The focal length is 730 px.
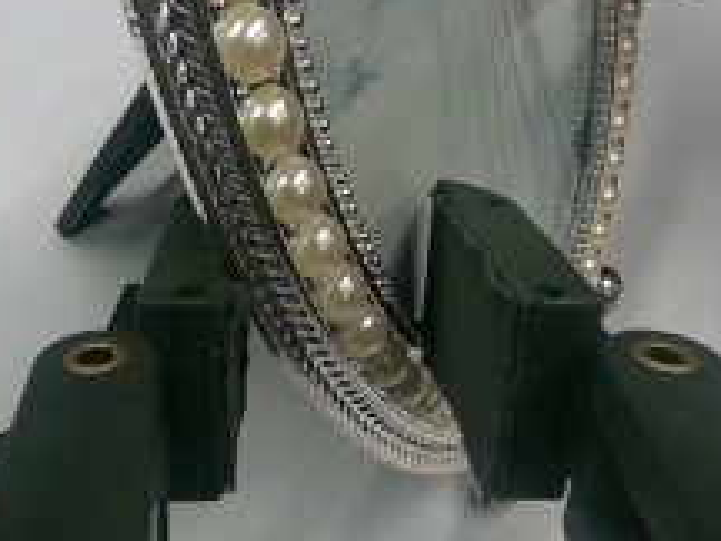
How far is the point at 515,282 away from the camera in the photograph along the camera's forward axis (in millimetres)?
83

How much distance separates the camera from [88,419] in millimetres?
65

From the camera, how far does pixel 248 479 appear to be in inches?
5.87

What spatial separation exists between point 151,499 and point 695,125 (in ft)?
0.717

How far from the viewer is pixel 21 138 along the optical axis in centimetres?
20.1

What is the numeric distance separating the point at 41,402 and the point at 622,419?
0.055 m

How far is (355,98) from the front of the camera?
101 millimetres

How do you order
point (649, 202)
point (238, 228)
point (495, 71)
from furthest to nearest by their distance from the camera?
point (649, 202) → point (495, 71) → point (238, 228)

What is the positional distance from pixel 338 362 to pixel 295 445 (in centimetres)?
6.9

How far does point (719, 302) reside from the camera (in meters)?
0.191

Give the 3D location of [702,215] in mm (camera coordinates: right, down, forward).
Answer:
(93, -15, 208)

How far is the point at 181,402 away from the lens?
0.261 ft

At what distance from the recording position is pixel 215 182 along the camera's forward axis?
8.0 centimetres

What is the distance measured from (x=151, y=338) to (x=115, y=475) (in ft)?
0.070

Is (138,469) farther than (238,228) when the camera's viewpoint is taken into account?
No

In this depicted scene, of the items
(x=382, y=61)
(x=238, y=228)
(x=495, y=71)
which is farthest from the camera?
(x=495, y=71)

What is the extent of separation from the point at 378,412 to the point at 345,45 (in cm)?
5.0

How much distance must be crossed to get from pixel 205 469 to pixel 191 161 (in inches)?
1.38

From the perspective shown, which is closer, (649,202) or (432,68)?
(432,68)

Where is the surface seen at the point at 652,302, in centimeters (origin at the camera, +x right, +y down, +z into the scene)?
(7.2, 0.8, 18.8)

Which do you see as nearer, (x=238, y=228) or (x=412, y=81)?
(x=238, y=228)

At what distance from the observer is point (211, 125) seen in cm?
7.8

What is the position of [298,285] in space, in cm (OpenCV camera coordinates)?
(-0.8, 0.2, 8.6)
